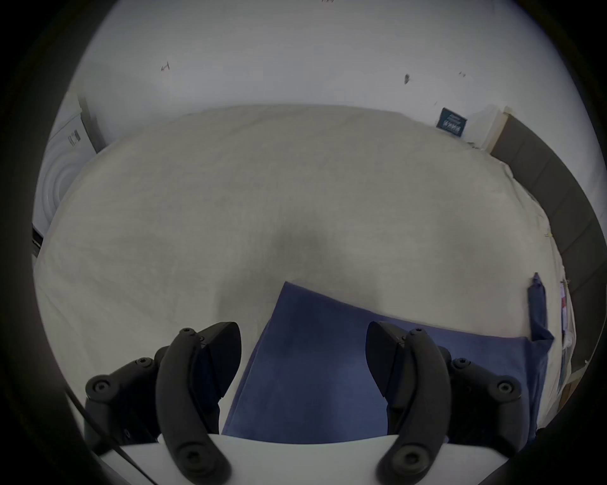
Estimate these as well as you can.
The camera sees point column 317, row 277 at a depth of 15 centimetres.
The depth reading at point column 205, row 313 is 13 centimetres.
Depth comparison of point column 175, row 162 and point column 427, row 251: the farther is point column 175, row 162.
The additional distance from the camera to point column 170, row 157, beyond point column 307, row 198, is 6 centimetres.
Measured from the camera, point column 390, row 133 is 37 centimetres away.
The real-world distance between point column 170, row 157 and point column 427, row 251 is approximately 46 centimetres.
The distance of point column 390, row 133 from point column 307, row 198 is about 36 centimetres.
